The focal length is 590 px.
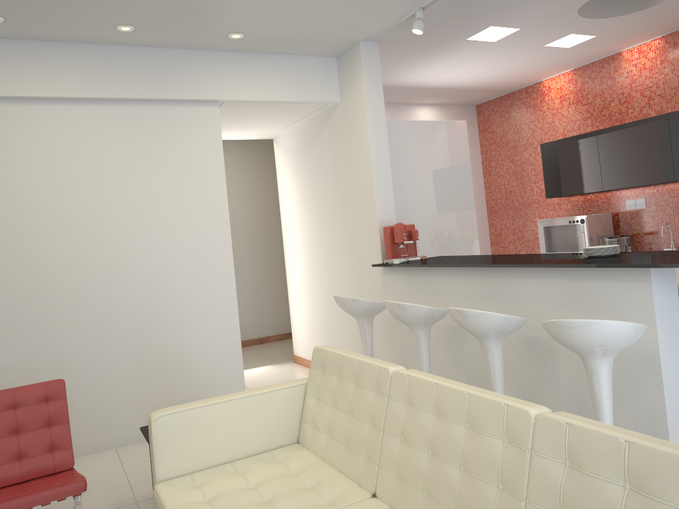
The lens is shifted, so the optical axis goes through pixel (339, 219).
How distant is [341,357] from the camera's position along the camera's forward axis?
110 inches

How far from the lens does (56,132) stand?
4.56 metres

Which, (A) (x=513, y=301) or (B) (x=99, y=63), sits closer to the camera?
(A) (x=513, y=301)

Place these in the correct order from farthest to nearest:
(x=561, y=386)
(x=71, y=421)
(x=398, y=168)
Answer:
(x=398, y=168) > (x=71, y=421) > (x=561, y=386)

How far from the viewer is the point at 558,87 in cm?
718

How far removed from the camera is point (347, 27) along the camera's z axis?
4.85 m

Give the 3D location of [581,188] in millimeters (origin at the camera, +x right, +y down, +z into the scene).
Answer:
(2702, -350, 6562)

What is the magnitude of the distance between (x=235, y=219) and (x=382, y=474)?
6708 mm

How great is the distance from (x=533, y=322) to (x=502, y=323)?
1.56 feet

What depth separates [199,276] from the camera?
4983 millimetres

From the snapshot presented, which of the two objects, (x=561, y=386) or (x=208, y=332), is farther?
(x=208, y=332)

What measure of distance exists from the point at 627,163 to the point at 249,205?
515 centimetres

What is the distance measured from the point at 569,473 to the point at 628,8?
16.0 ft

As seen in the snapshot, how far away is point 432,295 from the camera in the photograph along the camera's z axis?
14.8 ft

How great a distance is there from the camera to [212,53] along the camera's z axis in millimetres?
5081

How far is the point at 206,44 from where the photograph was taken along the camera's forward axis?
4927mm

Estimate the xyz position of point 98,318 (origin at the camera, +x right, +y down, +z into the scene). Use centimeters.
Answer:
(-189, 77, 461)

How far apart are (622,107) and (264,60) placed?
3.94 metres

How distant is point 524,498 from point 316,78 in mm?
4460

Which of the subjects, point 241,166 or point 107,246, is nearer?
point 107,246

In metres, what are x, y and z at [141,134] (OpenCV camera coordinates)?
(-1.64, -0.71, 4.85)

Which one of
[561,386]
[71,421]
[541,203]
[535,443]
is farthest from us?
[541,203]

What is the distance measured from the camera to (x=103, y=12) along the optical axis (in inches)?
161
